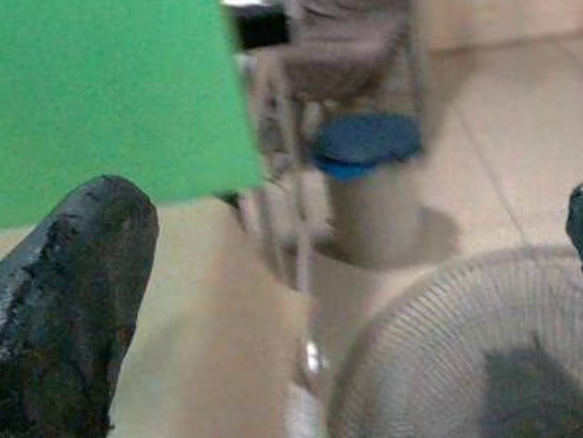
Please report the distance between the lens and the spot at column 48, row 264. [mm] roughly 72 millimeters
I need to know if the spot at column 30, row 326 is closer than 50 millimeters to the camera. no
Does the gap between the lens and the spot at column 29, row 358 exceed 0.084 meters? no
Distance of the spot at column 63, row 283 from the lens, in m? roughly 0.073 meters
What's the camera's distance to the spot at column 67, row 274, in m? roughly 0.074 meters
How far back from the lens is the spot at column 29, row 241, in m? roughly 0.075 meters
